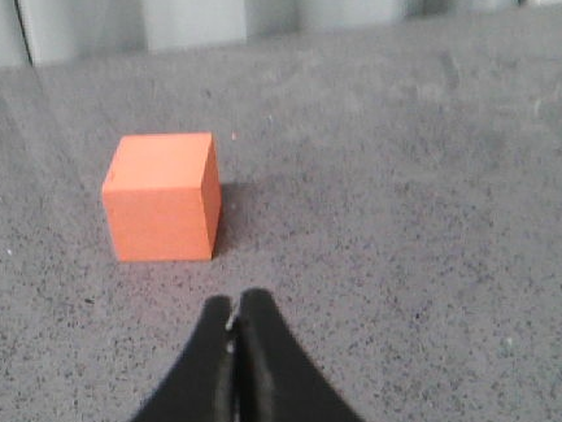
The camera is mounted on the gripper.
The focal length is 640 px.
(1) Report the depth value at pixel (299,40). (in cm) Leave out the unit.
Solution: 65.5
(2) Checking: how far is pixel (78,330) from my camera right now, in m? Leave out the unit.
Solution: 0.367
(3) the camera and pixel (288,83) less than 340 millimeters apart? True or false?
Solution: false
